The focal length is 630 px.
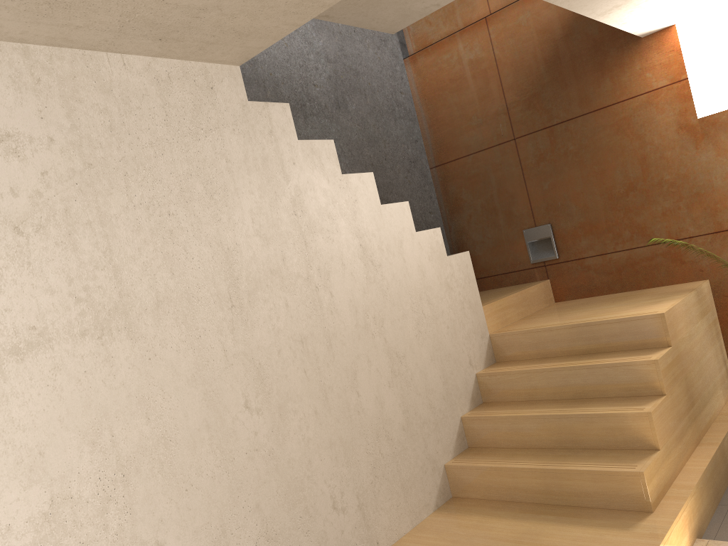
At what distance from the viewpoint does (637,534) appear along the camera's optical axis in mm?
2555

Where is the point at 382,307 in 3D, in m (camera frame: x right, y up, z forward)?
(0.10, -0.18, 3.25)

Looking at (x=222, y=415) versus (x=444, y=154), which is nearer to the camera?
(x=222, y=415)

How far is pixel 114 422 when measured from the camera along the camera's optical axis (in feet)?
6.98

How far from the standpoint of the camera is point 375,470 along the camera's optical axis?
3.01 metres

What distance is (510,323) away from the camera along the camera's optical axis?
4.17 meters

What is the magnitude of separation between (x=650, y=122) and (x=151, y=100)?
315 centimetres

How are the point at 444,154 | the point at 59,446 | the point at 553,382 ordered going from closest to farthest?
the point at 59,446, the point at 553,382, the point at 444,154

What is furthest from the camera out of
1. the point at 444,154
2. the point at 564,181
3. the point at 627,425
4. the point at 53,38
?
the point at 444,154

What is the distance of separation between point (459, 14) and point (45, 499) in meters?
4.39

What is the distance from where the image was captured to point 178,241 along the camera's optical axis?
2.43 meters

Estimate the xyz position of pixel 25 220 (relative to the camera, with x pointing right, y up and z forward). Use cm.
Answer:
(-109, 17, 203)

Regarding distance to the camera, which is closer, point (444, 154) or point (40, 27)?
point (40, 27)

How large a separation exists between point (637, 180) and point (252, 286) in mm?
2832

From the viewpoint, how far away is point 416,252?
11.6 ft

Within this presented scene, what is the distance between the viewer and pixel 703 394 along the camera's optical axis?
3.51m

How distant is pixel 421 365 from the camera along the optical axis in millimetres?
3399

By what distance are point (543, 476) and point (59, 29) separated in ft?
9.00

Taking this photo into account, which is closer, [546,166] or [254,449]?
[254,449]

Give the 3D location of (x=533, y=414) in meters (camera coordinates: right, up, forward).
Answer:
(0.88, -0.74, 3.28)

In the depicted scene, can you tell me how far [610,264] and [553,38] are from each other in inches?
63.8

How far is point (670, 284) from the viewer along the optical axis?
416cm

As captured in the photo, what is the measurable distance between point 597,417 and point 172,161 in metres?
2.28
